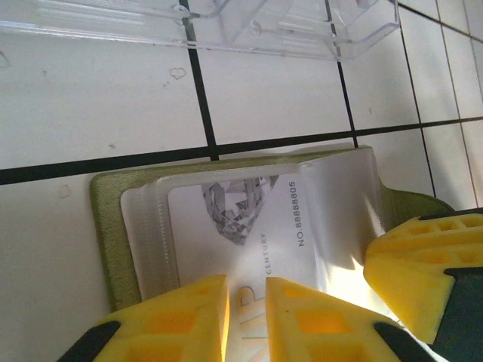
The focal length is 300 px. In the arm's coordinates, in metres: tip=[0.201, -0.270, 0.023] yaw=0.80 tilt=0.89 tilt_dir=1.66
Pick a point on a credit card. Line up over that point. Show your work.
Credit card: at (249, 219)
Where the gripper would land: (235, 289)
Offset right in the picture ≈ 0.006 m
Offset up in the picture ≈ 0.023 m
Picture right, in the arm's axes = (cos(yaw), sin(yaw)) = (cos(0.80), sin(0.80)) = (0.697, 0.717)
Picture up, in the arm's axes = (-sin(yaw), cos(yaw)) = (-0.717, 0.697)
Move = offset right × picture right + offset up × picture up = 0.006 × (0.697, 0.717) + 0.023 × (-0.717, 0.697) = (-0.012, 0.020) m
Target = tip + move = (0.201, -0.270) + (-0.012, 0.020) = (0.189, -0.250) m
Length of the move = √((-0.012)² + 0.020²) = 0.023 m
Lined up already (within 0.02 m)? 0.023 ≥ 0.02, so no
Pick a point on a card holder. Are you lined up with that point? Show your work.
Card holder: at (106, 227)
Where the gripper would land: (235, 289)
Offset right in the picture ≈ -0.037 m
Offset up in the picture ≈ 0.020 m
Picture right, in the arm's axes = (cos(yaw), sin(yaw)) = (cos(0.80), sin(0.80)) = (0.697, 0.717)
Picture up, in the arm's axes = (-sin(yaw), cos(yaw)) = (-0.717, 0.697)
Move = offset right × picture right + offset up × picture up = -0.037 × (0.697, 0.717) + 0.020 × (-0.717, 0.697) = (-0.040, -0.013) m
Target = tip + move = (0.201, -0.270) + (-0.040, -0.013) = (0.161, -0.283) m
Length of the move = √((-0.040)² + (-0.013)²) = 0.042 m
Lined up (within 0.02 m)? 0.042 ≥ 0.02, so no
